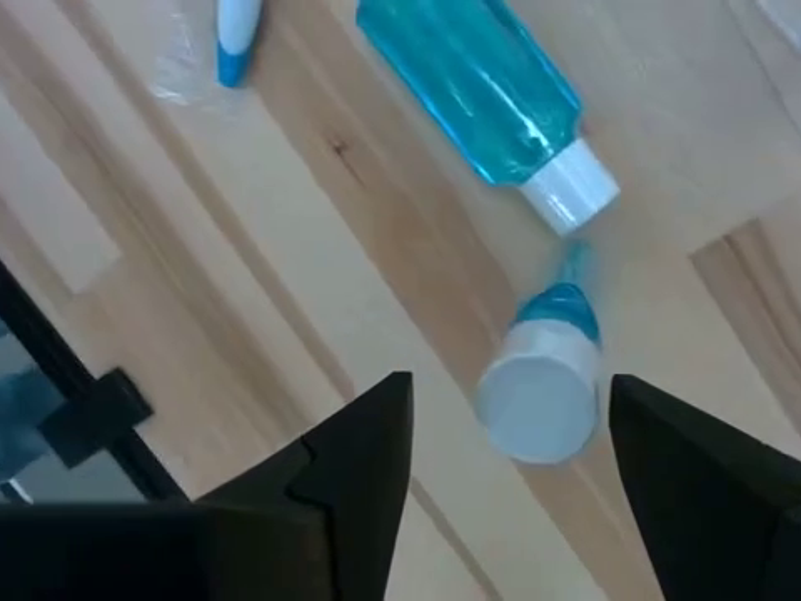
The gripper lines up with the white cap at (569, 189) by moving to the right.
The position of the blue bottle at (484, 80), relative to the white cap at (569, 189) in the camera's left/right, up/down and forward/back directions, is 24 mm left, 30 mm up and 3 mm back.
